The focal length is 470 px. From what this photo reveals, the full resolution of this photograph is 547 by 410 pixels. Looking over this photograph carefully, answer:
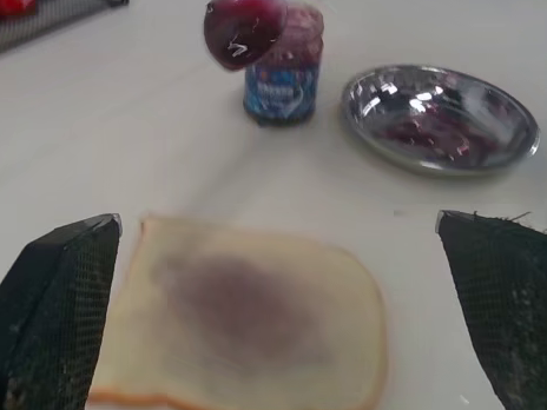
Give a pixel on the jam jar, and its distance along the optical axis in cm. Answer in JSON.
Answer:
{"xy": [283, 78], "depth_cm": 32.7}

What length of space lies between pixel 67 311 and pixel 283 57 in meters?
0.276

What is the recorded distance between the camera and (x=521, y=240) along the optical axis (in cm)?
8.0

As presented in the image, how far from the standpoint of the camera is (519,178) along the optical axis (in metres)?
0.330

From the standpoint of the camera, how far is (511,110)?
0.342 metres

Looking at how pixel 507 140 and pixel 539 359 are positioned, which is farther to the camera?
pixel 507 140

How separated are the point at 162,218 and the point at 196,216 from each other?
0.082 ft

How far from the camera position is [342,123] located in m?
0.363

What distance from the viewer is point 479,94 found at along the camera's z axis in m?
0.360

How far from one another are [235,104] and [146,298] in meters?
0.199

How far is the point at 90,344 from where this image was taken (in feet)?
0.261

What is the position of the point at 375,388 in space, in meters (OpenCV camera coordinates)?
(0.043, 0.078, 0.202)

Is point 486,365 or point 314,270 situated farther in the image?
point 314,270

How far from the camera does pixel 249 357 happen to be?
20.7cm

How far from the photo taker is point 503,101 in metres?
0.347

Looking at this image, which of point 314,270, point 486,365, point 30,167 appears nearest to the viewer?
point 486,365

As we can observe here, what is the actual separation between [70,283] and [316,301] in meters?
0.172

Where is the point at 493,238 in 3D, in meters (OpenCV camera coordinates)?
(0.038, 0.006, 0.085)
